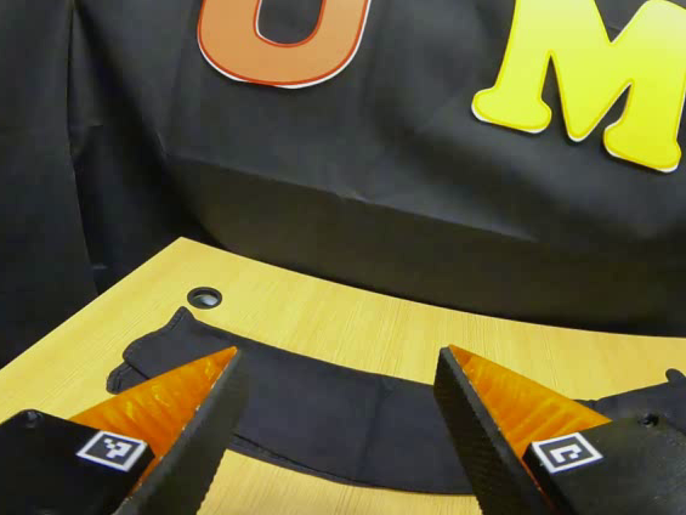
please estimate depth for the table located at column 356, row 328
~54.8 cm
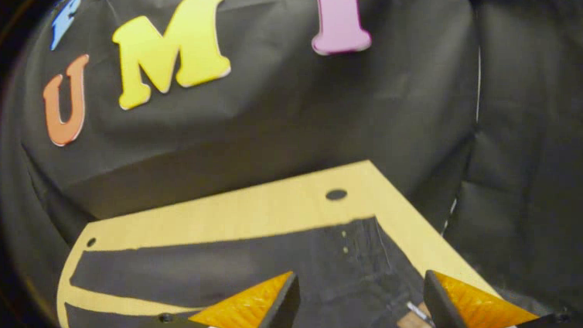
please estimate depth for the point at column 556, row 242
~42.2 cm
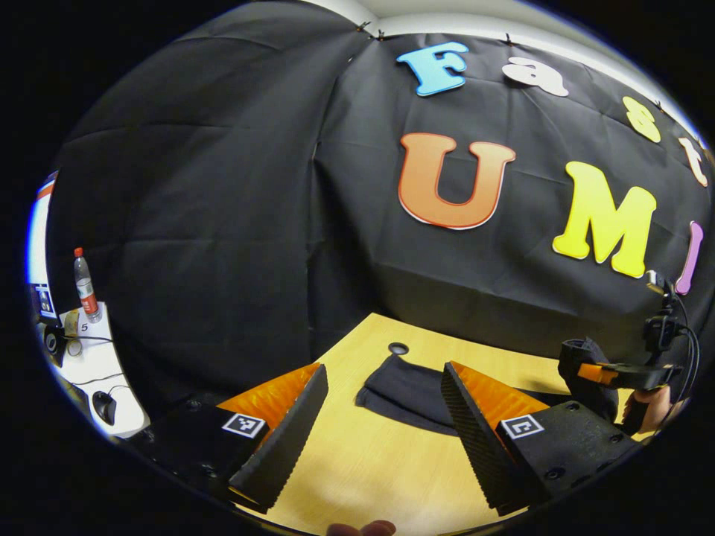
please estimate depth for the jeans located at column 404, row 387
~38.0 cm
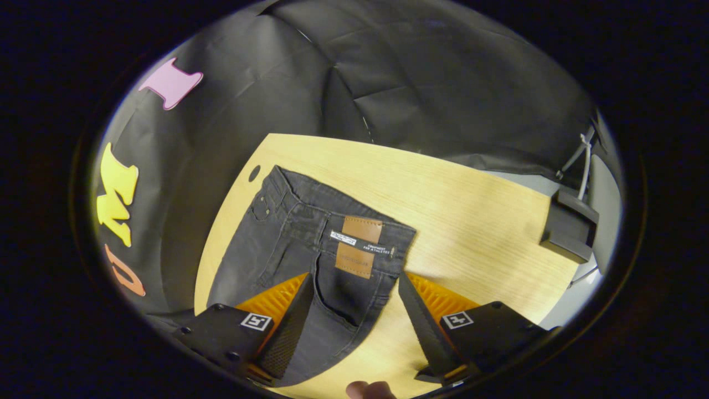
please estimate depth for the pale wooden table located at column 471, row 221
~14.7 cm
